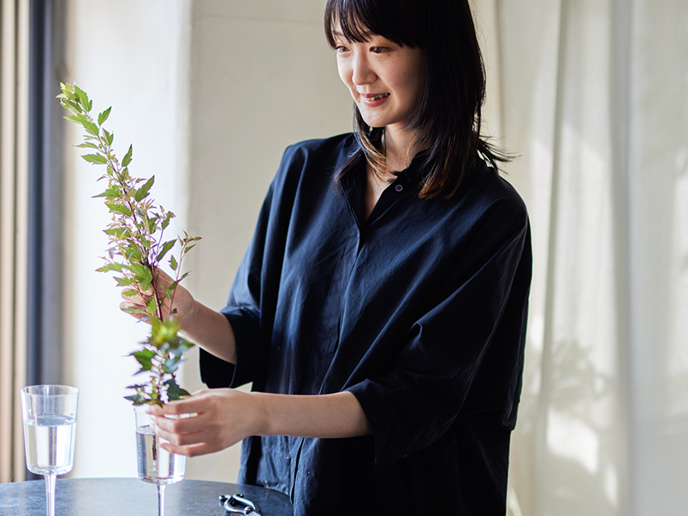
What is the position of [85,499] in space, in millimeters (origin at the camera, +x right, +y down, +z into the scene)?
(-364, 339, 1257)

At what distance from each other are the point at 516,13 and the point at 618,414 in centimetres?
85

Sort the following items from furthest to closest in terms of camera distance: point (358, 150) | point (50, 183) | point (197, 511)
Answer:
point (50, 183)
point (358, 150)
point (197, 511)

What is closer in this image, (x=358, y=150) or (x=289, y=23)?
(x=358, y=150)

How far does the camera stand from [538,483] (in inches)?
75.7

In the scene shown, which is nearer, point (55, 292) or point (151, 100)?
point (151, 100)

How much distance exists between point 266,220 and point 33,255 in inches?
41.2

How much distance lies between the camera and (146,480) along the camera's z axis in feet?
3.47

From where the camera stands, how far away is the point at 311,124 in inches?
78.1

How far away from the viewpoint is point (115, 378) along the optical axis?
6.79 ft

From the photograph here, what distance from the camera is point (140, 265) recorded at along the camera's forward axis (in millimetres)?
1089

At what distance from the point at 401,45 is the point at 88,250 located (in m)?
1.15

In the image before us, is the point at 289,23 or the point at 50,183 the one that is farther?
the point at 50,183

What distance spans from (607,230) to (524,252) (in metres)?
0.45

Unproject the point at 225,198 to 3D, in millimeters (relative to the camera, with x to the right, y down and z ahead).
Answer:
(-250, -126, 1894)

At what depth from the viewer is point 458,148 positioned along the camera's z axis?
1337 mm

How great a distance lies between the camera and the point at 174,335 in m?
0.94

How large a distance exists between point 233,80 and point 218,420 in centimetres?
101

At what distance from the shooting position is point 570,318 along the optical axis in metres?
1.85

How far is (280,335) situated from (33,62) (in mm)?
1259

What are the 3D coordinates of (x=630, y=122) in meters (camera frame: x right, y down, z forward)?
(0.53, -0.25, 1.70)

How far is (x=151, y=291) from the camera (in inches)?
46.2

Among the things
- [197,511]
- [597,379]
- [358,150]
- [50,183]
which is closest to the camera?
[197,511]
